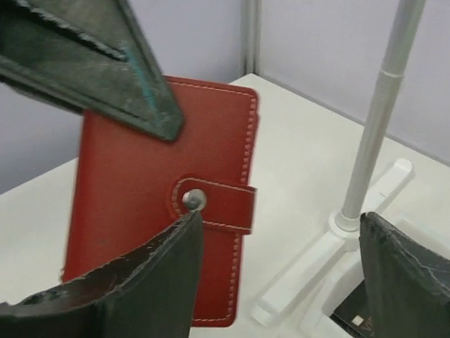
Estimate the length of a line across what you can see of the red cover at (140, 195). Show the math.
Physical size ≈ 7.3 cm
Opposite edges: (75, 187), (253, 211)
Size in the image = √((253 − 75)² + (211 − 187)²) = 180 px
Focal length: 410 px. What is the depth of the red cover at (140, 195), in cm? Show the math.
Distance from the camera = focal length × physical size / size in the image = 410 × 7.3 / 180 = 16.6 cm
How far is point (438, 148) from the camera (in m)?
0.732
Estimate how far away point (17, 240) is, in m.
0.524
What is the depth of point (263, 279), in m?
0.506
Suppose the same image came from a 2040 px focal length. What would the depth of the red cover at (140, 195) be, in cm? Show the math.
Distance from the camera = focal length × physical size / size in the image = 2040 × 7.3 / 180 = 82.7 cm
